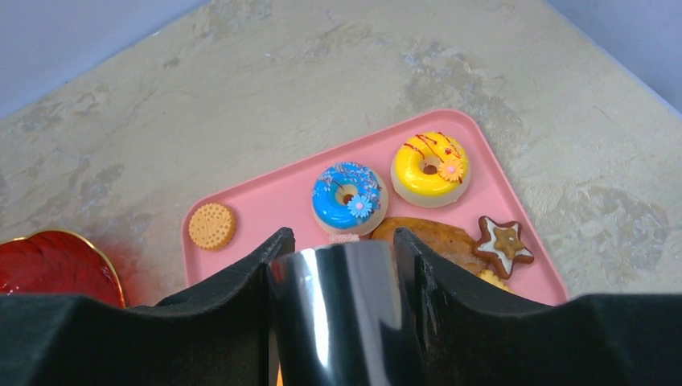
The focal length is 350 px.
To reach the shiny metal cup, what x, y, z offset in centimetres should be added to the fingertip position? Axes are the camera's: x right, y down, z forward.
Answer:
[0.1, 1.7, -6.1]
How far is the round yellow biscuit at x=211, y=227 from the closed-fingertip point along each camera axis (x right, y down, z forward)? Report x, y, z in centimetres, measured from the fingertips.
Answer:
[-13.2, 1.3, 19.2]
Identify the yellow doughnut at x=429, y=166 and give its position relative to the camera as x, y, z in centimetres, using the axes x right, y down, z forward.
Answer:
[7.2, -2.8, 30.5]
